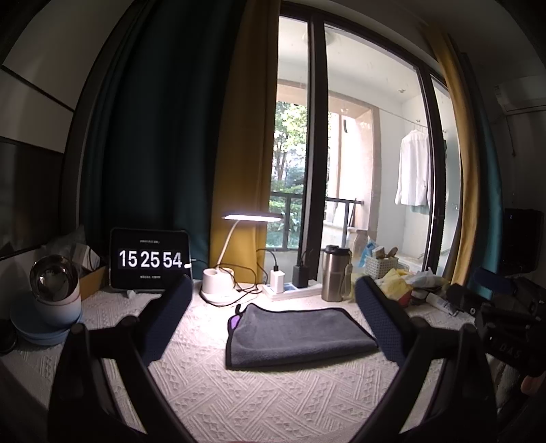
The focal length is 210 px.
Can you tell how far the white textured tablecloth at pixel (259, 399) is from the camera?
8.6 in
Estimate depth: the lit desk lamp at pixel (218, 290).
21.9 in
Quick one: the steel tumbler at pixel (336, 278) or the point at (398, 145), which is farther out from the camera?
the point at (398, 145)
is the dark grey towel at pixel (297, 336) further away than 26 in from cam
no
depth of the point at (361, 214) relative to the point at (320, 217), how much more
64.0 in
What's farther from the viewpoint: the point at (291, 131) or the tablet clock at pixel (150, 261)?
the point at (291, 131)
